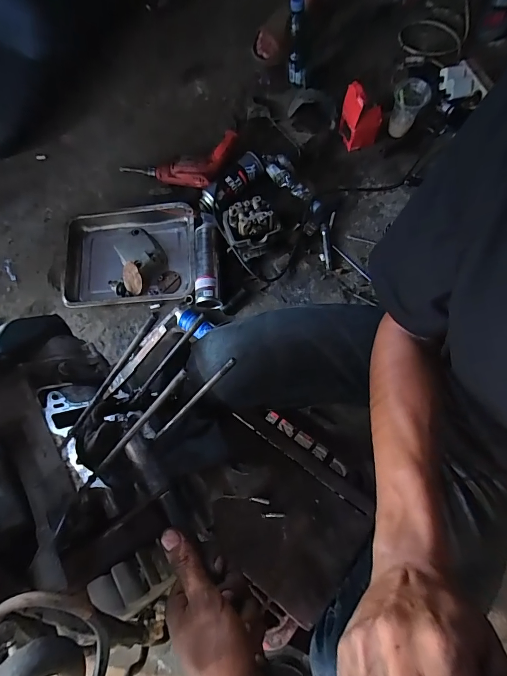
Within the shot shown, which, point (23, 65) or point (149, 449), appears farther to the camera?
point (23, 65)

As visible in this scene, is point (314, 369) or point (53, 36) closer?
point (314, 369)

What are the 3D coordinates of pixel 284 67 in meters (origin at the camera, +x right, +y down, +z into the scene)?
(0.089, -0.789, 1.048)

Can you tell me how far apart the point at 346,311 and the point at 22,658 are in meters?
0.462

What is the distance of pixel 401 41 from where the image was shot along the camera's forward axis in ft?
3.447

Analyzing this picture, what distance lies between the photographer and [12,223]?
1.045 metres

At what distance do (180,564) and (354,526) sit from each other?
26.9 cm

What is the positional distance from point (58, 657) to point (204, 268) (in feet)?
2.416

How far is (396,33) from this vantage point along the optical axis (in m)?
1.069

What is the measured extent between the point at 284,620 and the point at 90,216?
96.3 centimetres

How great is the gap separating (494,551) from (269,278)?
0.666 m

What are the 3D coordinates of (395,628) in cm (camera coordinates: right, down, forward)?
(7.5, 15.3, 19.0)

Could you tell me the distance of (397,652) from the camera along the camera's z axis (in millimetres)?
181

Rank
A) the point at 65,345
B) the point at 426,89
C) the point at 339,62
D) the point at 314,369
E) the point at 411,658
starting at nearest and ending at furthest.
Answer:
the point at 411,658
the point at 65,345
the point at 314,369
the point at 426,89
the point at 339,62

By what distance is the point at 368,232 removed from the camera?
0.910 meters

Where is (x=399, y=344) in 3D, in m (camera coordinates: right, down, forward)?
(0.155, 0.007, 0.382)

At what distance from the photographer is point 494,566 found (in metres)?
0.442

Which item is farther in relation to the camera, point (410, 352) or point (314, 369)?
point (314, 369)

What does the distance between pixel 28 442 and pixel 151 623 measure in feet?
0.647

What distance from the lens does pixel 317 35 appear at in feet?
3.354

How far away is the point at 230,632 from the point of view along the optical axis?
264 mm

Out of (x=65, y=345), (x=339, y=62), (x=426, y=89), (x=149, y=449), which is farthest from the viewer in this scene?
(x=339, y=62)

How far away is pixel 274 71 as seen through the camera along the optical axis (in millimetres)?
1063
